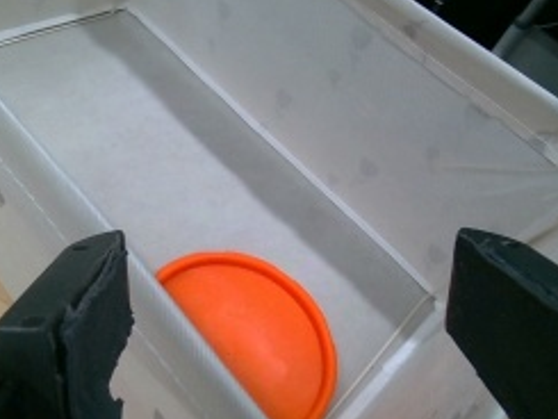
Measure the straight-line distance from pixel (x=53, y=406) to the round orange disc located at (x=256, y=333). Report lengths in inches. Digits only.
Answer:
11.6
Which lies at the greater depth: pixel (x=313, y=219) or the round orange disc located at (x=256, y=333)?
Answer:
pixel (x=313, y=219)
I'd like to know the distance between pixel (x=313, y=219) and pixel (x=379, y=17). Report lengths in inches. Digits only.
Answer:
6.8
Which of pixel (x=133, y=370) and pixel (x=140, y=190) is the camera farther from?
Answer:
pixel (x=140, y=190)
